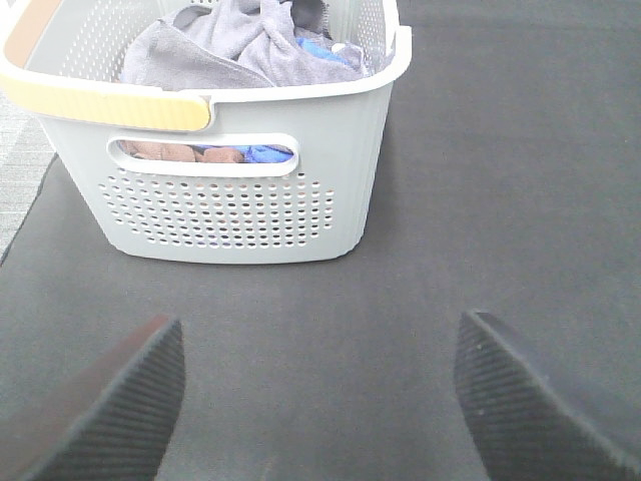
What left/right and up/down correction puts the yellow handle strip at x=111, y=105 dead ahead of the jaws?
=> Shift 0.113 m left and 0.033 m up.
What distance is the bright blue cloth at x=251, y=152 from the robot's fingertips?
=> 0.328 m from the fingertips.
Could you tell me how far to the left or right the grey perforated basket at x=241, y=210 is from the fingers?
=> Close to 0.053 m left.
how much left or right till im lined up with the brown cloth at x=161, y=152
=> Approximately 0.133 m left.
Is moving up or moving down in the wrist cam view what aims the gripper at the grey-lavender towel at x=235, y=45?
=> Up.
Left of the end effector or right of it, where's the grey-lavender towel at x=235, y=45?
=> Left, no doubt.
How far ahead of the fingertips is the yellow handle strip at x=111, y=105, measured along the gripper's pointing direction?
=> Around 0.182 m to go.
